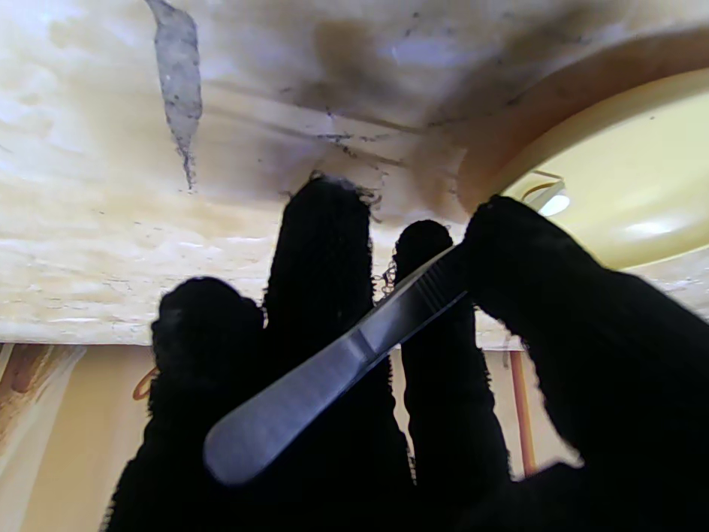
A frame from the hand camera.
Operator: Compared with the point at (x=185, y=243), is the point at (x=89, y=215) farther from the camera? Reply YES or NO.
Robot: NO.
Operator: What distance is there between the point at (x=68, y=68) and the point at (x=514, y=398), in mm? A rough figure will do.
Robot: 410
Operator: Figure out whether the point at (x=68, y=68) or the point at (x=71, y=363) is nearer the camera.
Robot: point at (x=68, y=68)
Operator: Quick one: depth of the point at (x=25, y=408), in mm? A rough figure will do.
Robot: 283
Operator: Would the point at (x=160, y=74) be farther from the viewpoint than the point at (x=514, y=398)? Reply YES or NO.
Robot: NO.
